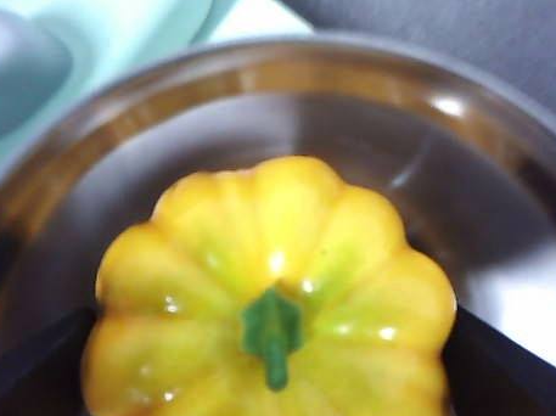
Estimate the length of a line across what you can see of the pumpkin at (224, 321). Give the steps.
Physical size: about 6.3 cm
Edges: (99, 321), (453, 321)
Size in pixels = 453 - 99 = 354 px
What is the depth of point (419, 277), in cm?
9.8
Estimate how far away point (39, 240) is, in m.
0.123
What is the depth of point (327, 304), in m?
0.095
